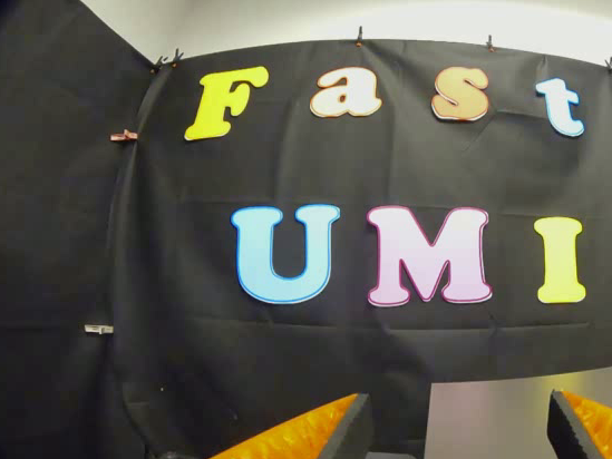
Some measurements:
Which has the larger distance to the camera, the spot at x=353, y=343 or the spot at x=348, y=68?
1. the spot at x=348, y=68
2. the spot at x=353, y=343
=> 1
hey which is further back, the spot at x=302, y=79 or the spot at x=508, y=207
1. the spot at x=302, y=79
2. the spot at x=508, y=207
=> 1
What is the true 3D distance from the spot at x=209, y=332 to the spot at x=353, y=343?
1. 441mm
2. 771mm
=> 1
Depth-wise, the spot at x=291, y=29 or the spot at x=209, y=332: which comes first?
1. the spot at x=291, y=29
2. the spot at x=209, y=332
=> 2
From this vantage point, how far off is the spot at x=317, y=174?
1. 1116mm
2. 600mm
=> 1
